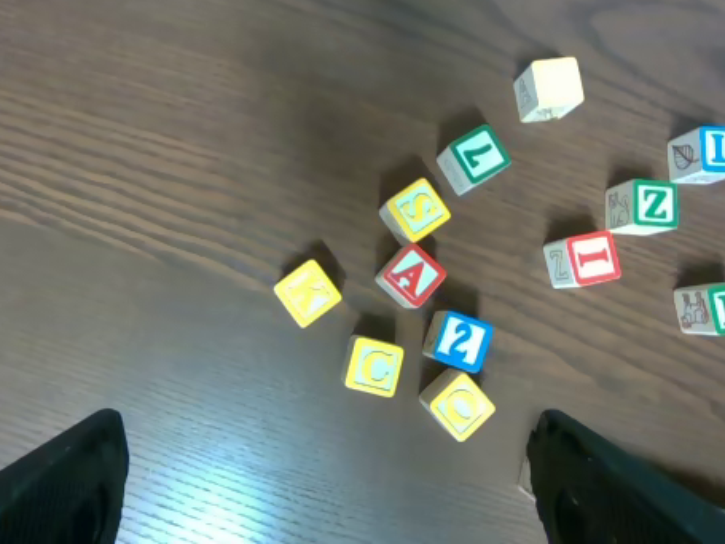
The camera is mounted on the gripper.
(1) Planning a pinch grasp on the yellow cube at (308, 294): how wide is it? No need to be exact.
Solution: 3 centimetres
(2) In the actual world, the yellow cube at (308, 294) is how far from the block at (548, 83)? No need to be exact.
Solution: 20 centimetres
(3) Distance of the yellow cube at (308, 294) from the lens? No need to be exact.
Solution: 31 centimetres
